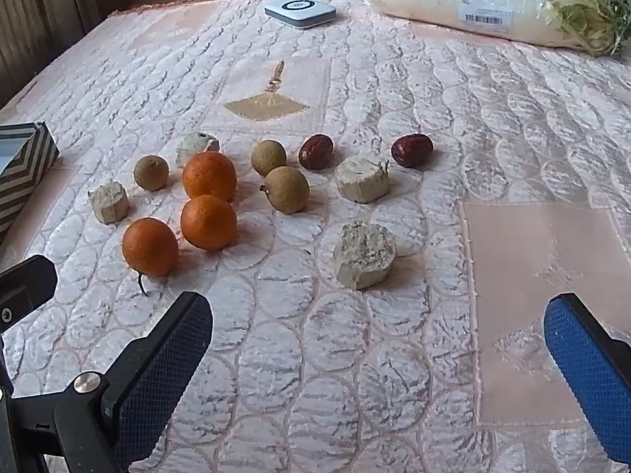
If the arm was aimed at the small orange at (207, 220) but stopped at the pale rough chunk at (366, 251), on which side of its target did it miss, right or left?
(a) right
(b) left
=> (a)
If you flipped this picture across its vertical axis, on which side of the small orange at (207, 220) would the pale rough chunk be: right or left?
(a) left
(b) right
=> (a)
